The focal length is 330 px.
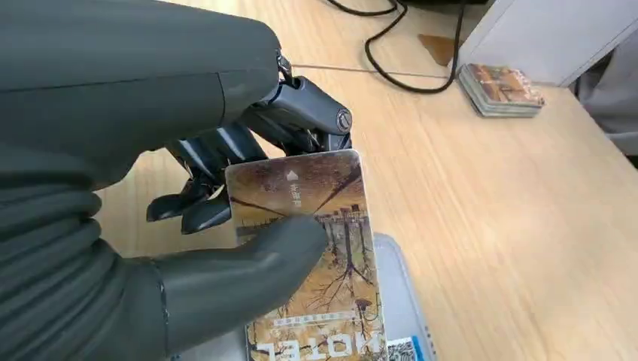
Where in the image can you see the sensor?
(403,308)

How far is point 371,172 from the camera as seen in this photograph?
25.6cm

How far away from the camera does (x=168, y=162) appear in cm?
21.2

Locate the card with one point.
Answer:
[341, 259]
